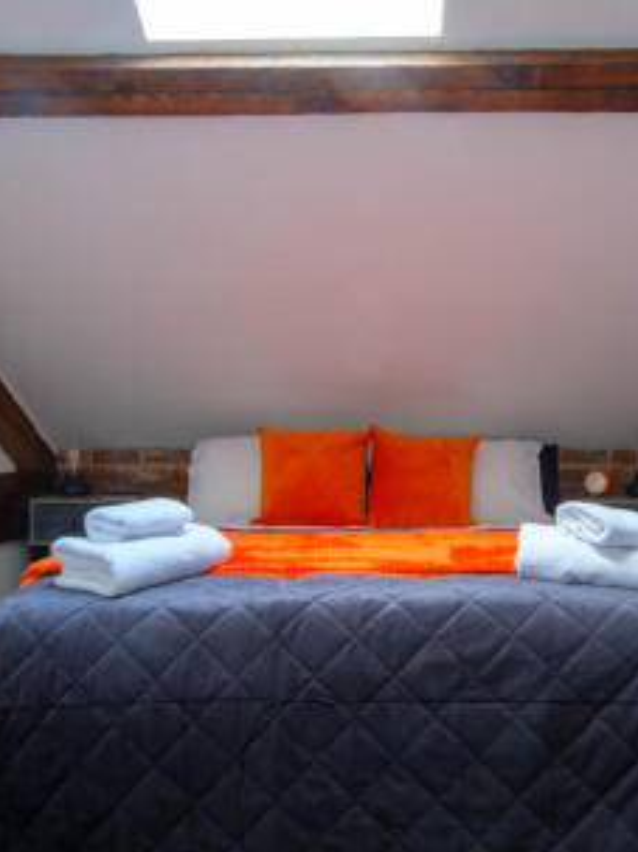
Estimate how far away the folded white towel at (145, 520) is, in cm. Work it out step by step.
Edge pixels: (83, 527), (193, 512)
Actual size ≈ 26.1 cm
Apparent size = sqrt((193 - 83)^2 + (527 - 512)^2) = 111 px
Focal length ≈ 560 px
Distance from the camera = focal length * actual size / apparent size = 560 * 26.1 / 111 = 131.7 cm
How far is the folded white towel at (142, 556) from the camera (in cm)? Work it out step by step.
Edge pixels: (57, 575), (230, 555)
Actual size ≈ 39.9 cm
Apparent size = sqrt((230 - 57)^2 + (575 - 555)^2) = 174 px
Distance from the camera = focal length * actual size / apparent size = 560 * 39.9 / 174 = 128.4 cm
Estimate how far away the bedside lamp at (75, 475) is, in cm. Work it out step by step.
Edge pixels: (66, 449), (78, 496)
Actual size ≈ 19.9 cm
Apparent size = sqrt((78 - 66)^2 + (496 - 449)^2) = 49 px
Distance from the camera = focal length * actual size / apparent size = 560 * 19.9 / 49 = 227.4 cm
